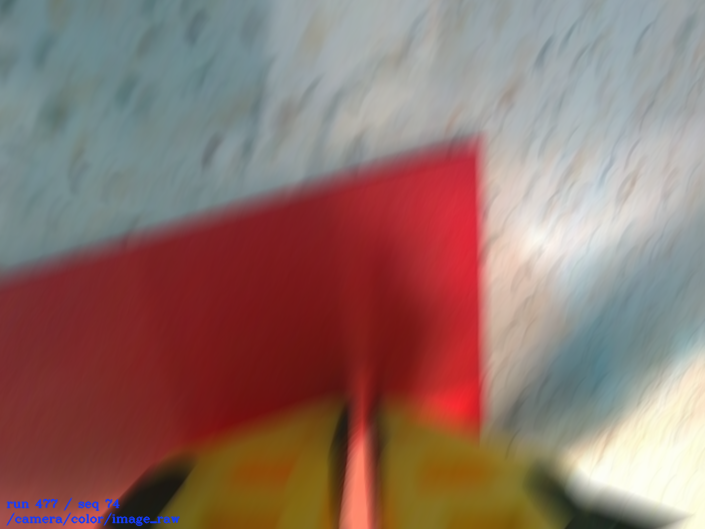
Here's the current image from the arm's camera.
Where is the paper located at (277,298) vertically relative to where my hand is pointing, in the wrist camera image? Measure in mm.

up by 35 millimeters

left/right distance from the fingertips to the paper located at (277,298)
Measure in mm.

left by 14 millimeters

